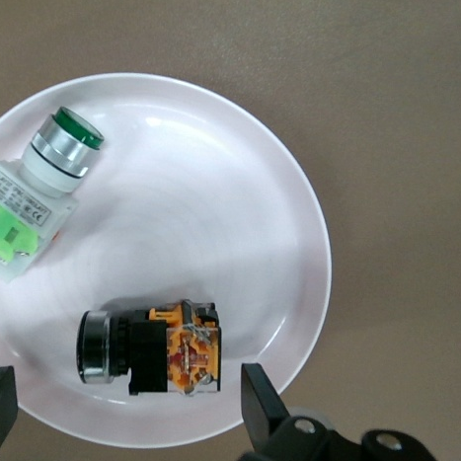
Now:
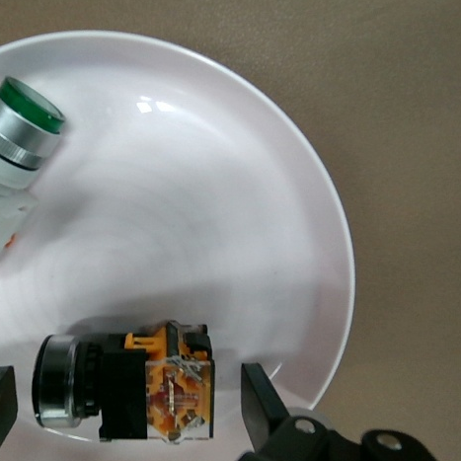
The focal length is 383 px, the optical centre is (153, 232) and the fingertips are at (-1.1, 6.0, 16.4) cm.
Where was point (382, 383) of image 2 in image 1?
[358, 350]
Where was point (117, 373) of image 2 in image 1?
[143, 338]
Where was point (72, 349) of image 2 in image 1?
[107, 322]
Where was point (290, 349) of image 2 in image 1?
[282, 321]
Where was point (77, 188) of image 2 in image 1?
[111, 191]
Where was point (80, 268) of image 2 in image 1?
[111, 256]
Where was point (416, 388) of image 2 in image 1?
[387, 353]
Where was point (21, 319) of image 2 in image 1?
[62, 299]
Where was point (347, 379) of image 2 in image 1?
[329, 348]
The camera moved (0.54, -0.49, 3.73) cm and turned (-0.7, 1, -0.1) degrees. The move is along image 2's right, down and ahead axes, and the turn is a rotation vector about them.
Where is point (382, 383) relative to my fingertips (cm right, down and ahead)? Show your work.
In image 1: (358, 350)
Lens distortion: small
With the camera's turn undone = (358, 350) rotated by (0.7, -1, 0.1) degrees = (349, 344)
Shift in y = 344 − 383 = -39 px
Pixels from centre = 344 − 232 = 112 px
Depth = (focal length × move down − pixels from centre × move ahead) ÷ shift = (383 × (-0.49) − 112 × 3.73) ÷ (-39) = (-187.67 − 417.76) ÷ (-39) = -605.43 ÷ (-39) = 15.5 cm
Right of the camera ≈ 9.4 cm
Down from the camera ≈ 6.2 cm
Offset = (right, down, depth) − fingertips = (9.4, 6.2, 15.5) − (-1.1, 6.0, 16.4) = (10.5, 0.2, -0.9) cm
Between the fingers? no
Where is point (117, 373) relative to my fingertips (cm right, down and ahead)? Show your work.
In image 1: (143, 338)
Lens distortion: small
With the camera's turn undone = (143, 338) rotated by (0.7, -1, 0.1) degrees = (136, 333)
Shift in y = 333 − 373 = -40 px
Pixels from centre = 333 − 232 = 101 px
Depth = (focal length × move down − pixels from centre × move ahead) ÷ shift = (383 × (-0.49) − 101 × 3.73) ÷ (-40) = (-187.67 − 376.73) ÷ (-40) = -564.4 ÷ (-40) = 14.1 cm
Right of the camera = (x − centre x) × depth ÷ focal length = (117 − 153) × 14.1 ÷ 383 = -1.3 cm
Down from the camera = (y − centre y) × depth ÷ focal length = (373 − 232) × 14.1 ÷ 383 = 5.2 cm
Offset = (right, down, depth) − fingertips = (-1.3, 5.2, 14.1) − (-1.1, 6.0, 16.4) = (-0.2, -0.8, -2.3) cm
Between the fingers? maybe
